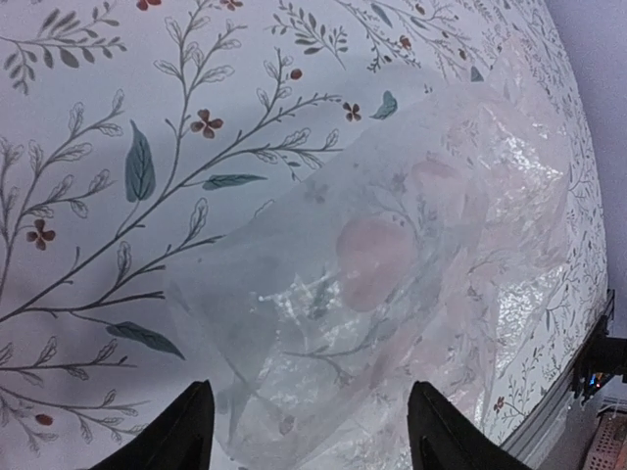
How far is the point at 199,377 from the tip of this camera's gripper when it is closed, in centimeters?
6.4

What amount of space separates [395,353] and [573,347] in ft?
1.244

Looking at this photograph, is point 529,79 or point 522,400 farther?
point 529,79

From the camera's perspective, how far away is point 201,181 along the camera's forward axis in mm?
139

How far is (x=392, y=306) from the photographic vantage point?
0.186 m

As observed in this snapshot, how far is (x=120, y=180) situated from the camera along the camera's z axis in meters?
0.122

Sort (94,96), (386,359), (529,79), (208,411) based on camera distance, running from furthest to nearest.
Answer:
(529,79), (386,359), (94,96), (208,411)

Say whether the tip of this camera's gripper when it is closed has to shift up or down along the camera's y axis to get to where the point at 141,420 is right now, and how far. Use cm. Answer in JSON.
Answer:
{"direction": "down", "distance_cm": 3.1}

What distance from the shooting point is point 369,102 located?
7.40 inches

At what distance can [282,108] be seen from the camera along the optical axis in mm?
160

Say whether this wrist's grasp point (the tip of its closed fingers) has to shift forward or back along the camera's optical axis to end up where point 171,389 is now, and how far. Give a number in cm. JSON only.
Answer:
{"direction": "forward", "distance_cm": 3.2}

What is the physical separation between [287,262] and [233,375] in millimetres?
59

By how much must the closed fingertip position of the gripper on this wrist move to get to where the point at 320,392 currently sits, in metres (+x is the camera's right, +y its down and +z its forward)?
(0.005, 0.032, 0.066)

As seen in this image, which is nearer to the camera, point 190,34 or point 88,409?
point 88,409

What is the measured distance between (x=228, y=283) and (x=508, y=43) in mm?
404

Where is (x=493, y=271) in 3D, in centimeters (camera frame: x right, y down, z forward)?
(14.7, 3.3, 24.1)

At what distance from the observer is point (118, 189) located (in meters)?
0.121

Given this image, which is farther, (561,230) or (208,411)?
(561,230)

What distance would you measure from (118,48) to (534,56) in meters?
0.488

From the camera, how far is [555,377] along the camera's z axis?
1.054 feet

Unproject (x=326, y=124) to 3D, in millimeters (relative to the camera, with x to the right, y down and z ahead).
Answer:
(9, -56, 172)

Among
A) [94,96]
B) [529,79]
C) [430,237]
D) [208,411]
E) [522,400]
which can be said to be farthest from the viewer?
[529,79]

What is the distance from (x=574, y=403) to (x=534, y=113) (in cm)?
45.5

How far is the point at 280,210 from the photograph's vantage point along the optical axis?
0.513ft

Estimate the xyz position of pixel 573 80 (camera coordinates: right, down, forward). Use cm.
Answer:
(50.2, -28.6, 45.6)

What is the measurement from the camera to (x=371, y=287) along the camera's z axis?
17.9 cm

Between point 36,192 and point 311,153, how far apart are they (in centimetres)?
13.0
